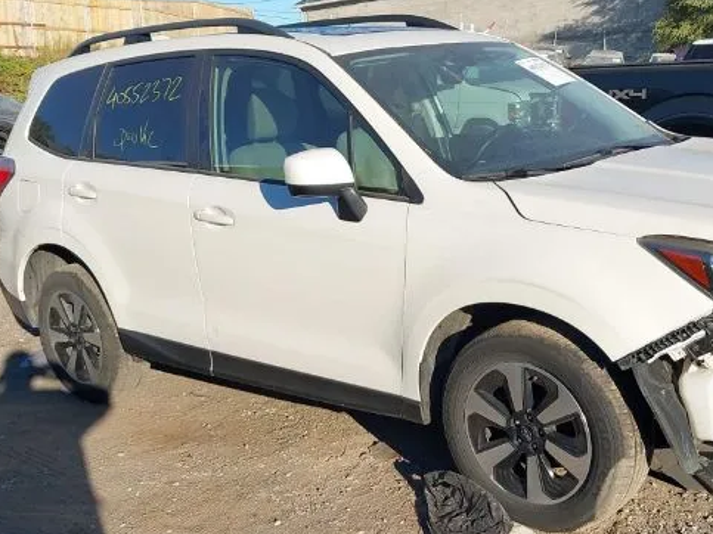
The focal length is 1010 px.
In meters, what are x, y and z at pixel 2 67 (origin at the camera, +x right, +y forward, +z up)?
(-11.37, 33.71, 6.39)

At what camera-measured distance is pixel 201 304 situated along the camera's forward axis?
4885mm

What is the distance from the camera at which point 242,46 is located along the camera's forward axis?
15.8 ft

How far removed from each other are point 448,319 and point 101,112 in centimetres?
256

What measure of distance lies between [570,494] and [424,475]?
2.97ft

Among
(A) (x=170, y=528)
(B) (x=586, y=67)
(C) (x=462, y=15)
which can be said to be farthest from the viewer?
(C) (x=462, y=15)

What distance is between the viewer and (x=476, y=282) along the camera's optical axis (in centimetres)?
372

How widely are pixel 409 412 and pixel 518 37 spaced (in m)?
32.0

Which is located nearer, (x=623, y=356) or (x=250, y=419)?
(x=623, y=356)

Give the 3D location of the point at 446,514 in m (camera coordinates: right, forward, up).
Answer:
(0.35, 3.91, -0.97)

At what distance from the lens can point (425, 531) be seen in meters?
3.96

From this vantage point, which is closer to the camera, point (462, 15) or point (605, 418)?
point (605, 418)

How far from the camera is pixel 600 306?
133 inches

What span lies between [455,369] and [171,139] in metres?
1.99

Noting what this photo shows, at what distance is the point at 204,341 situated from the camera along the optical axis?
4.93 m

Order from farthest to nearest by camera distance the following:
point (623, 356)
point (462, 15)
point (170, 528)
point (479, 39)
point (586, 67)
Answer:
point (462, 15) > point (586, 67) > point (479, 39) > point (170, 528) > point (623, 356)

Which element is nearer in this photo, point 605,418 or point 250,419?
point 605,418

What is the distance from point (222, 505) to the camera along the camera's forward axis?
4.42 metres

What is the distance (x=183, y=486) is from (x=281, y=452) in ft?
1.67

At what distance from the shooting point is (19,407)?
596 centimetres

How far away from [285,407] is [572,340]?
232 cm

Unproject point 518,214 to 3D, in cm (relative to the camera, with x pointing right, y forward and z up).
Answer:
(59, 365, 19)

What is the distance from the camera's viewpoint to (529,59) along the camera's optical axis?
5.10 m
